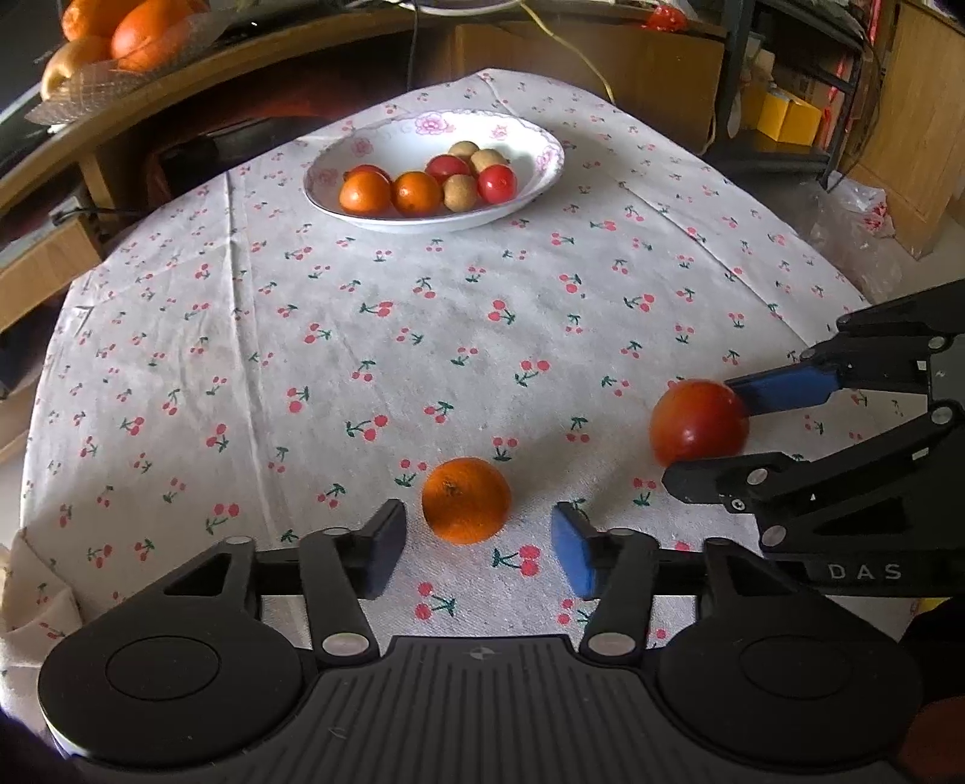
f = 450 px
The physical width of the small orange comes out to 3.2 cm.
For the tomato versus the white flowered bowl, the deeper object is the white flowered bowl.
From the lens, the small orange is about 15.2 cm away.
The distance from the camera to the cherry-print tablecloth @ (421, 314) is 23.8 cm.
